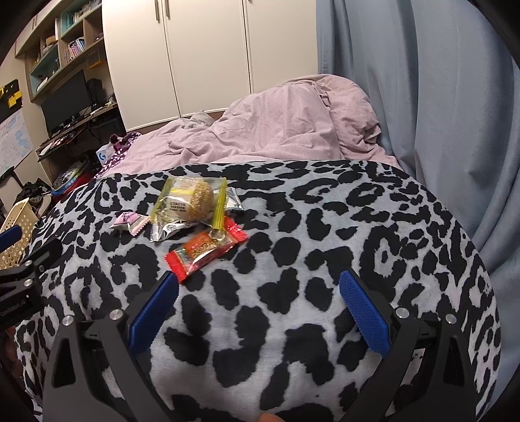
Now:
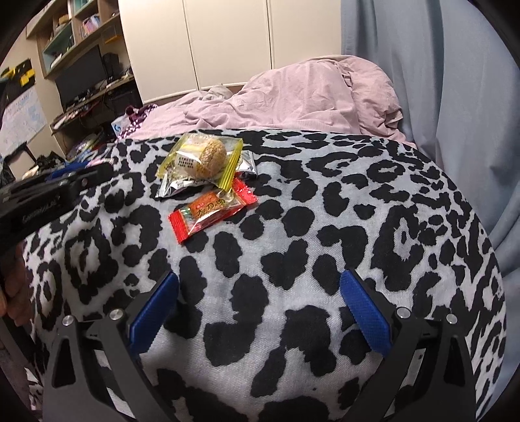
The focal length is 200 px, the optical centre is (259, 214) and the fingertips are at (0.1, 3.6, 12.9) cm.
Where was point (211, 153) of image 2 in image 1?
[201, 195]
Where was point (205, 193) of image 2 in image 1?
[198, 233]
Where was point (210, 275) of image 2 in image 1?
[212, 310]
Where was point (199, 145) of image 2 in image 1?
[188, 188]
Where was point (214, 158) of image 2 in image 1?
[204, 200]
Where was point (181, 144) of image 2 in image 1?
[170, 187]
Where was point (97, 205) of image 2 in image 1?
[93, 242]
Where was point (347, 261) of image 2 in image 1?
[335, 278]
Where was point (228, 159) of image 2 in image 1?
[217, 199]
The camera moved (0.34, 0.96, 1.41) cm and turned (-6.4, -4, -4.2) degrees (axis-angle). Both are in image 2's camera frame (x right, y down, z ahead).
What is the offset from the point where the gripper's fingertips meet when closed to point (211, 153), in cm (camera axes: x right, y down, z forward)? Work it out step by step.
Match in image 1: (201, 195)
Lens distortion: too large to triangulate
Estimated depth ≈ 15.0 cm
Right of the camera ≈ -3.8 cm
Down from the camera ≈ -4.9 cm
Offset = (right, down, depth) - fingertips = (-3.8, -4.9, 15.0) - (0.1, 3.6, 12.9) = (-3.9, -8.5, 2.1) cm
Would closing now pinch that exact spot? no
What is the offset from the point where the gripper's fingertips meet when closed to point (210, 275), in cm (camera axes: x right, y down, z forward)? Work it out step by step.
Match in image 1: (212, 310)
Lens distortion: too large to triangulate
Estimated depth ≈ 12.2 cm
Right of the camera ≈ -3.2 cm
Down from the camera ≈ 3.9 cm
Offset = (right, down, depth) - fingertips = (-3.2, 3.9, 12.2) - (0.1, 3.6, 12.9) = (-3.3, 0.3, -0.7) cm
Would closing now pinch that exact spot? maybe
